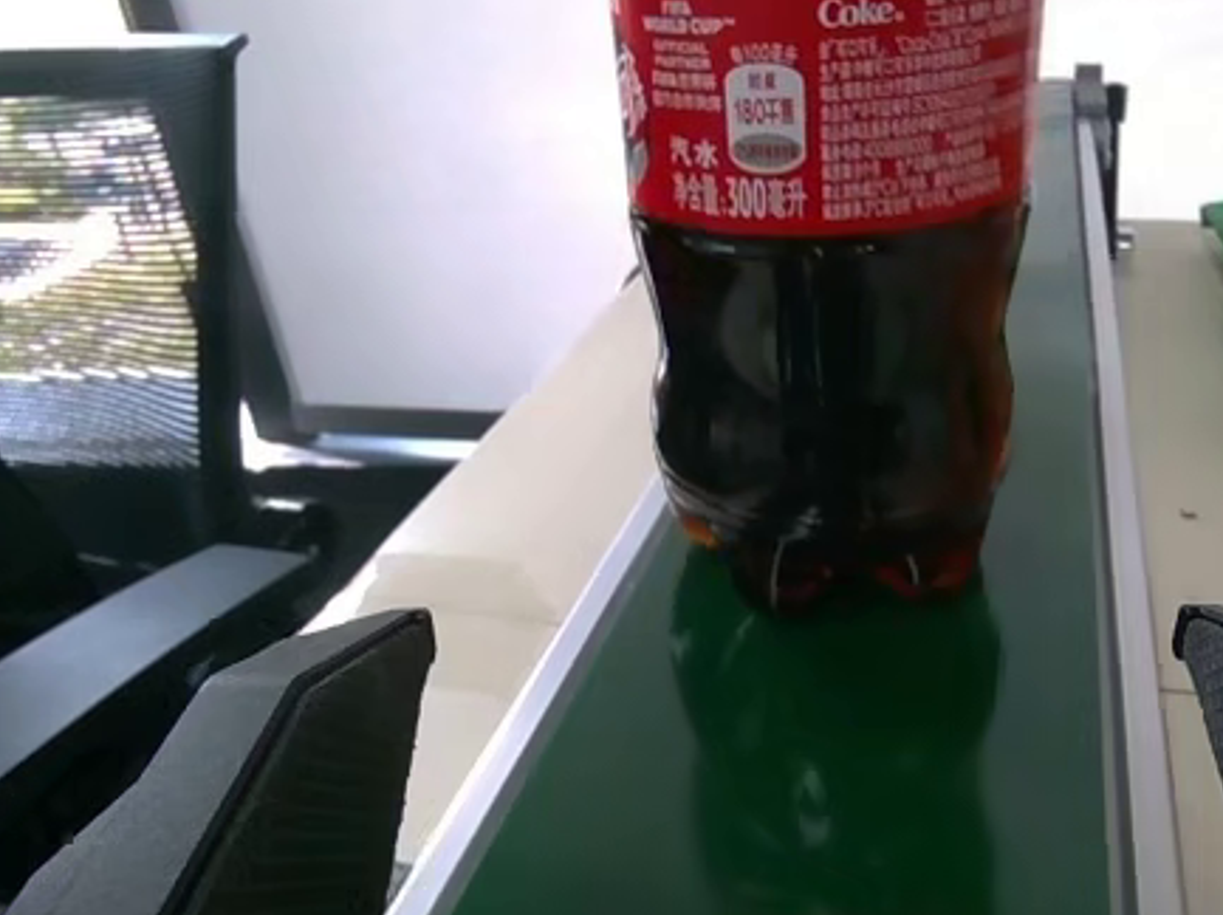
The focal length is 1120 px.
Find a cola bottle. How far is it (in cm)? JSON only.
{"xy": [823, 7], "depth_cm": 14.4}
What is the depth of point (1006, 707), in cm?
16.7
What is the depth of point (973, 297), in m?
0.171
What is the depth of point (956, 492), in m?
0.183
